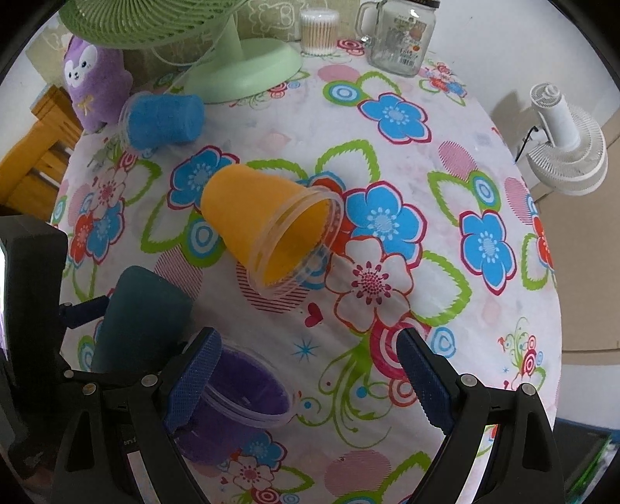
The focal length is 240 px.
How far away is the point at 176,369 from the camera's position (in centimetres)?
7.7

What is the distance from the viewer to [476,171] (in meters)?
0.204

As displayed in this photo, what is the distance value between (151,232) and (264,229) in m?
0.154

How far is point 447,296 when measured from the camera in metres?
0.175

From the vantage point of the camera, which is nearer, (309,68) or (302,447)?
(302,447)

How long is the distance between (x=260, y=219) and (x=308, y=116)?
171 mm

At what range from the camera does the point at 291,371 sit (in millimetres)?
167

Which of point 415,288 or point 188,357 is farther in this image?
point 415,288

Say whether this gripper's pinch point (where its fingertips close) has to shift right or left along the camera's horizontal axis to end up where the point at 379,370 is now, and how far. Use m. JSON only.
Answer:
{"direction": "right", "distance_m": 0.054}

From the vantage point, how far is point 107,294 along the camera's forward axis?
184 millimetres

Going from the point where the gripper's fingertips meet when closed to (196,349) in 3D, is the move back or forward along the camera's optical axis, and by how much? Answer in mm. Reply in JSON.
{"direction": "back", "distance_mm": 37}

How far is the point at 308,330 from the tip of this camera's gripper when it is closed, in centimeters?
4.6

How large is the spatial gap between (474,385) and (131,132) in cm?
32.4

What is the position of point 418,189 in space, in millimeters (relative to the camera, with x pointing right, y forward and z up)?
(103, 198, 70)

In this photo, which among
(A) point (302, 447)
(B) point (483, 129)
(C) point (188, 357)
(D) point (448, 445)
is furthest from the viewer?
(B) point (483, 129)

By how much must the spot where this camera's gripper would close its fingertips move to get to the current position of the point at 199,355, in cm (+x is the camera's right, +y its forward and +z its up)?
(-4.8, -4.0, -0.2)

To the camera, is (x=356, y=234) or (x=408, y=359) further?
(x=356, y=234)

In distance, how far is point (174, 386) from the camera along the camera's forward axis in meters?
0.068

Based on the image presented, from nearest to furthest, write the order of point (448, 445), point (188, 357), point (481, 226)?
point (448, 445) < point (188, 357) < point (481, 226)

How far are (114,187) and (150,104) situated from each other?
117 mm

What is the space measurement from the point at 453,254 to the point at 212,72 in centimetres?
36.3

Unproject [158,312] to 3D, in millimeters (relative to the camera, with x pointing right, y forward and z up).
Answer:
(-103, 140, -33)

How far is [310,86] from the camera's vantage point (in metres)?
0.235

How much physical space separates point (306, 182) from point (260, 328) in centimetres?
12.8

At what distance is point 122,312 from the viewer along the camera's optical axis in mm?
131

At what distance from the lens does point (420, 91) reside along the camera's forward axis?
0.235 meters

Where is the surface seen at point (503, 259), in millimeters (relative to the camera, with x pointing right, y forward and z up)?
(196, 181, 6)
